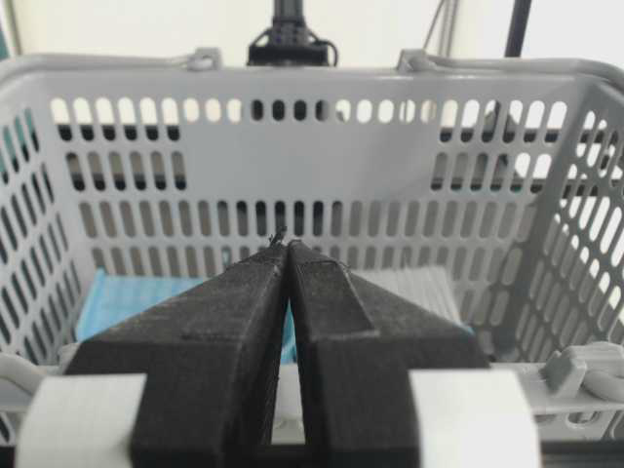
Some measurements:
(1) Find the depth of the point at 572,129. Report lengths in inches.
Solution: 18.7 in or so.
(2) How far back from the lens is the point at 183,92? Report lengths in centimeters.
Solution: The point at 183,92 sits about 45.5 cm away.
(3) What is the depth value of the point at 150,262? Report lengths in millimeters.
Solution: Around 536 mm.
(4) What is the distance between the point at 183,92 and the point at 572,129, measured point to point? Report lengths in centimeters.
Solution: About 29.6 cm.
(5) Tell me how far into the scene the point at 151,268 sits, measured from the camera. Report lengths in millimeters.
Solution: Looks like 540 mm.
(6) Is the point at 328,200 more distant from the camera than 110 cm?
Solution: nope
